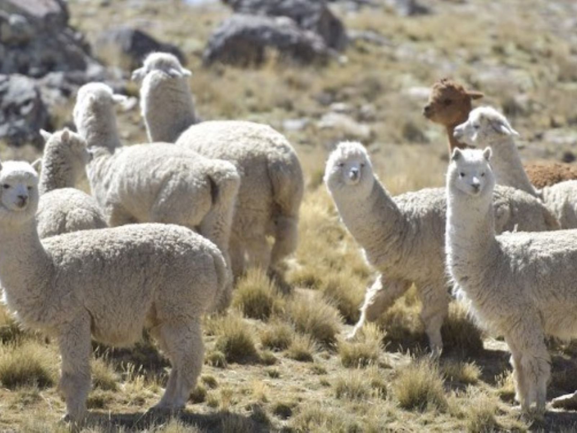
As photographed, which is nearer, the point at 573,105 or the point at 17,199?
the point at 17,199

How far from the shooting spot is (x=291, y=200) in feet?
69.5

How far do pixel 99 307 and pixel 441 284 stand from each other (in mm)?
4577

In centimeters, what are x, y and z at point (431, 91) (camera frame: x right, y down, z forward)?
(153, -134, 2420)

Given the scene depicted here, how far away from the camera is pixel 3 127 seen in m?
30.6

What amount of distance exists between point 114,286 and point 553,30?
38112 millimetres

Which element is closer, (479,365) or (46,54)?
(479,365)

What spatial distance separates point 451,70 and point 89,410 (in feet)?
94.3

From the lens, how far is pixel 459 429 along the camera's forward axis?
1582 centimetres

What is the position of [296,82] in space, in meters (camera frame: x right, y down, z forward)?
(0.14, -2.36, 39.81)

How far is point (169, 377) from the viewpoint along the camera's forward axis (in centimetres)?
1554

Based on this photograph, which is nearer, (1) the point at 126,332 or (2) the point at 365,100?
(1) the point at 126,332

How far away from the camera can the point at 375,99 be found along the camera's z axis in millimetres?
39527

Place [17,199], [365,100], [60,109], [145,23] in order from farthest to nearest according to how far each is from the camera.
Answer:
[145,23] → [365,100] → [60,109] → [17,199]

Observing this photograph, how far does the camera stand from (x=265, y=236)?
21.5 m

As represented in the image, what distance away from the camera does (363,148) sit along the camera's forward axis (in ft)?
61.0

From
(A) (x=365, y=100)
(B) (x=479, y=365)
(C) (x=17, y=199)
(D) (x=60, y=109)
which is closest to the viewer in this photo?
(C) (x=17, y=199)

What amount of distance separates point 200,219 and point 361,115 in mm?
19654

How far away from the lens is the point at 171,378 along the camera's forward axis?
15510 mm

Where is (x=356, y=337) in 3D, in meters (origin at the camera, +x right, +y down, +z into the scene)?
(0.57, 1.02, 19.01)

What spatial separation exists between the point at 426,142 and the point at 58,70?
20.3ft

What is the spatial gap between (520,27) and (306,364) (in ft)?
113

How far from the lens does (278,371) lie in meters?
17.8
